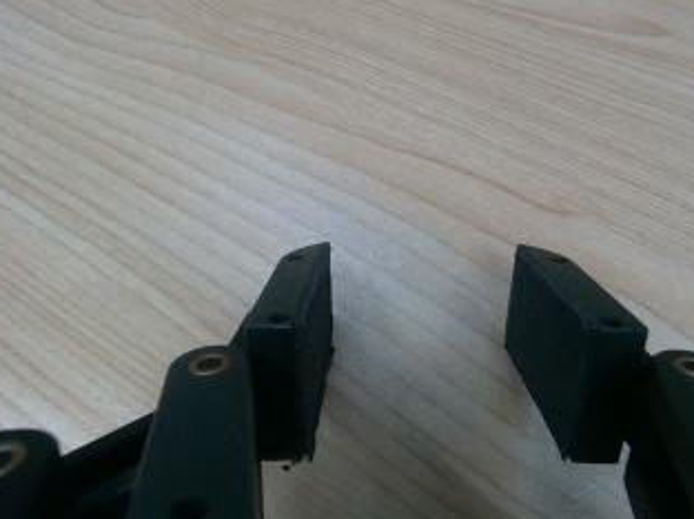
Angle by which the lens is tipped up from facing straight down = 30°
